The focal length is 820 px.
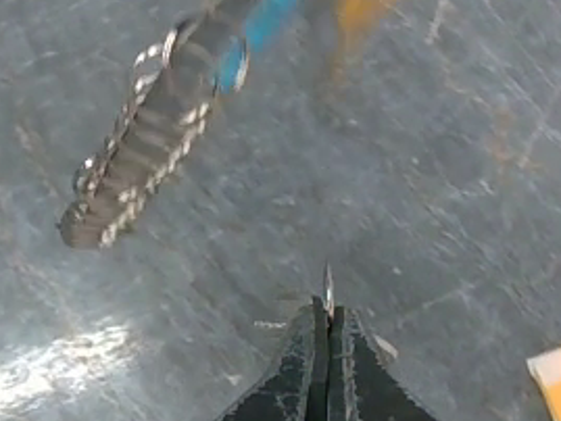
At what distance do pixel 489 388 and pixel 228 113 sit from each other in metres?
0.194

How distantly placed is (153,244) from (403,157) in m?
0.137

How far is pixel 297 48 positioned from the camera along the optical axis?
45.4cm

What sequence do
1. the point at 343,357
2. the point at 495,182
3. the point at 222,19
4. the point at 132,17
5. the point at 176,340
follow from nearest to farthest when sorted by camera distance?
the point at 343,357
the point at 222,19
the point at 176,340
the point at 495,182
the point at 132,17

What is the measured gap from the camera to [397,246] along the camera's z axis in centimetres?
41.1

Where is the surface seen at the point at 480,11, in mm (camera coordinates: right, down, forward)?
(117, -116, 469)

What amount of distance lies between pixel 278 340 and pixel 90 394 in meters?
0.089

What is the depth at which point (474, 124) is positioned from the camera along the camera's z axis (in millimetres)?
440

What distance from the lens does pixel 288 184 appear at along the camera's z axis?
422mm

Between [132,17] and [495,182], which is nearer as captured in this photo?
[495,182]

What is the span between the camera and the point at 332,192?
0.421 metres

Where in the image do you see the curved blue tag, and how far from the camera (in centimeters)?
(267, 1), 18.5 centimeters

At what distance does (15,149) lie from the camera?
425 millimetres

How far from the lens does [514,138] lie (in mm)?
437

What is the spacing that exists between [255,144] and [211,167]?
0.026 meters

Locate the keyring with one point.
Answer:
(149, 146)

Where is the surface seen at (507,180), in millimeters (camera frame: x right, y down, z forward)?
(121, -16, 427)

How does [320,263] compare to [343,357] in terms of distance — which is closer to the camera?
[343,357]

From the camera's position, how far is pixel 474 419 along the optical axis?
0.379m
